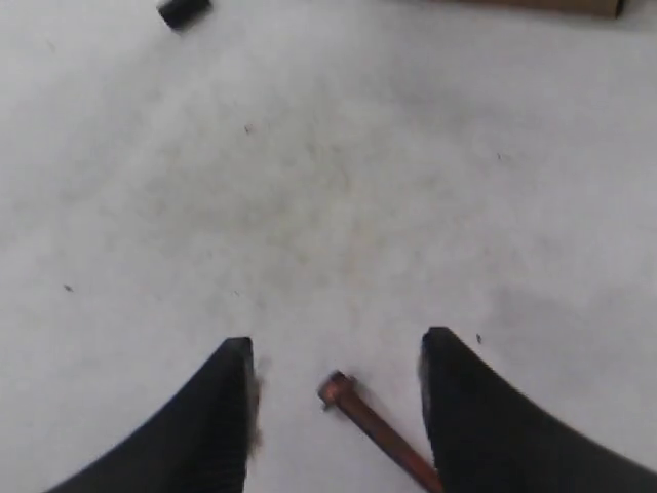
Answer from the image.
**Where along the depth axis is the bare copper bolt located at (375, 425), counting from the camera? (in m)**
roughly 0.216 metres

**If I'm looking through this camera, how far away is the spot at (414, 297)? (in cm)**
roughly 22.7 centimetres

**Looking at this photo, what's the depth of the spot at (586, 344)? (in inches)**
roughly 8.0 inches

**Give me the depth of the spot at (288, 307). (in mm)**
roughly 240 millimetres

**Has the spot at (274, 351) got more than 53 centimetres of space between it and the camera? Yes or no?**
no

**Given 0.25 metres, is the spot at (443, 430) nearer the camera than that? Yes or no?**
yes

